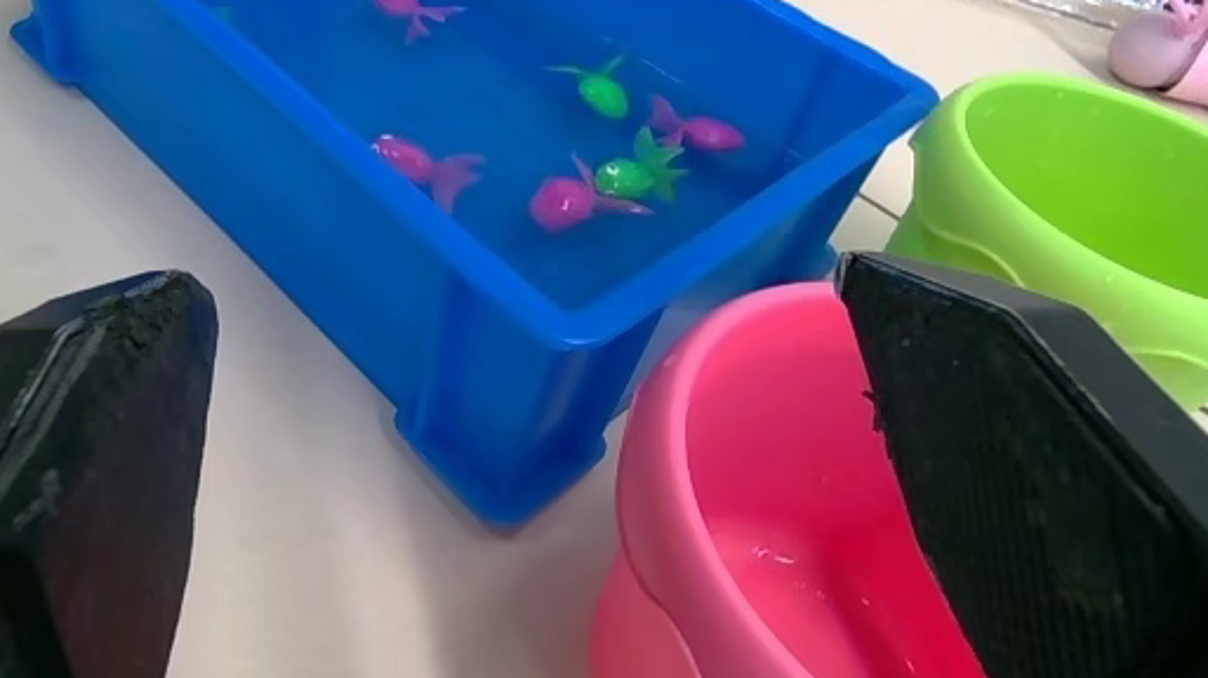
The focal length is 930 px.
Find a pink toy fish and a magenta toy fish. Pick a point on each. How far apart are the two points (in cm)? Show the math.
Pink toy fish: at (396, 1), depth ~ 40.6 cm
Magenta toy fish: at (709, 135), depth ~ 35.7 cm
Gap in the image plane ~ 14.2 cm
Depth gap = 40.6 - 35.7 = 4.9 cm
Straight-line distance = sqrt(gap in the image plane**2 + depth gap**2) = sqrt(14.2**2 + 4.9**2) = 15.0 cm
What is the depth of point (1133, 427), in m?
0.061
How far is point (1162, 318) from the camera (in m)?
0.226
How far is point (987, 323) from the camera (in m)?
0.072
